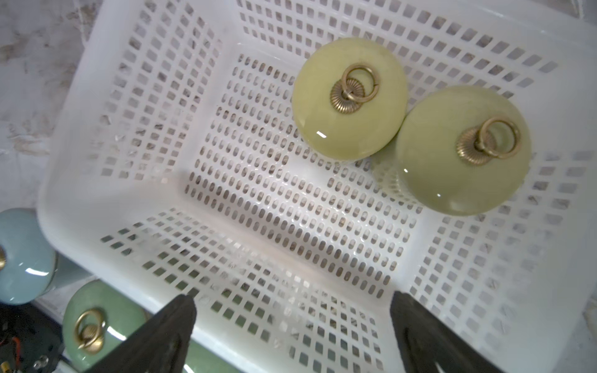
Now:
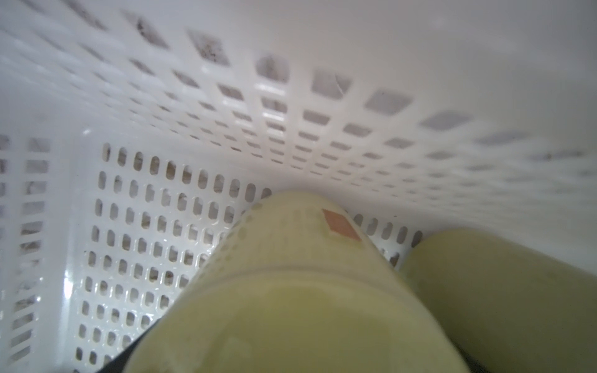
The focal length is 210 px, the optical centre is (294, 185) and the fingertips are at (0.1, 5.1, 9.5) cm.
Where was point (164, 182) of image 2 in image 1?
[265, 75]
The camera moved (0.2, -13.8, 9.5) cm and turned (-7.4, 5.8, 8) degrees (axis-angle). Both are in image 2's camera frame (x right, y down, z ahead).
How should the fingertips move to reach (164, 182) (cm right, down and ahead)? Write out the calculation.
Match in image 1: (265, 75)
Lens distortion: small, but non-square pixels can throw off triangulation
Depth ≈ 12.3 cm
Right of the camera = (x - centre x) * depth / focal length = (164 - 294) * 12.3 / 210 = -7.6 cm
Down from the camera = (y - centre y) * depth / focal length = (182 - 185) * 12.3 / 210 = -0.2 cm
From the fingertips = (right, down, depth) - fingertips = (-7.6, -0.2, 12.3) - (0.1, 5.1, 9.5) = (-7.7, -5.3, 2.8) cm
Between the fingers? no
